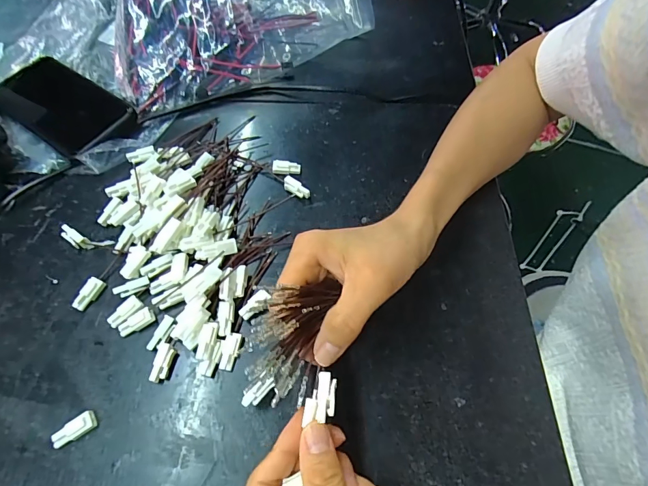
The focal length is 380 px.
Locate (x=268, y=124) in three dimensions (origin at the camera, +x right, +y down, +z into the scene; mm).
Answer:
(-56, -120, 381)

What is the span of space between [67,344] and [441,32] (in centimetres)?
49.1

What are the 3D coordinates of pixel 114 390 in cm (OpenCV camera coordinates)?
(-14.2, 9.9, 26.1)

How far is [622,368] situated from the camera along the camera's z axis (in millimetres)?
269

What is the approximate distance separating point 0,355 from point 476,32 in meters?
1.865

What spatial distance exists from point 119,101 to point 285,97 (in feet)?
0.535

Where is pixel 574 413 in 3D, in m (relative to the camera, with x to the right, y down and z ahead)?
(0.196, 0.132, 0.303)

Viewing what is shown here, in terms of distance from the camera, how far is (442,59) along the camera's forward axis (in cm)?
43.4

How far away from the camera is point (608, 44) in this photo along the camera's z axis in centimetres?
25.4

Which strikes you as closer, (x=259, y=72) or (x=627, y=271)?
(x=627, y=271)

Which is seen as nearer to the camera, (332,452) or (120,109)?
(332,452)

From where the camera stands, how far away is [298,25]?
45.0 centimetres

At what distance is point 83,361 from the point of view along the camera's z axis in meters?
0.269

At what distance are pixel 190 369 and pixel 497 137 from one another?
0.949 feet

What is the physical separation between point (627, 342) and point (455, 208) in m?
0.144

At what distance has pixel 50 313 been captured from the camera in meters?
0.287

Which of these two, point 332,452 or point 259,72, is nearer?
point 332,452

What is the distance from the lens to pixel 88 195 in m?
0.340

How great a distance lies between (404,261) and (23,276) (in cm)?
29.6

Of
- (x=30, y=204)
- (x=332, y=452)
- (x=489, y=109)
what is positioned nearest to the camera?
(x=332, y=452)

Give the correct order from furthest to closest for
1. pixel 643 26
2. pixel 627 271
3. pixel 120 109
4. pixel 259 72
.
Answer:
pixel 259 72
pixel 120 109
pixel 627 271
pixel 643 26

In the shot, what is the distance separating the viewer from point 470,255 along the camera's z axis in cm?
31.0

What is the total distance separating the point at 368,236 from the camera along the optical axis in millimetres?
241
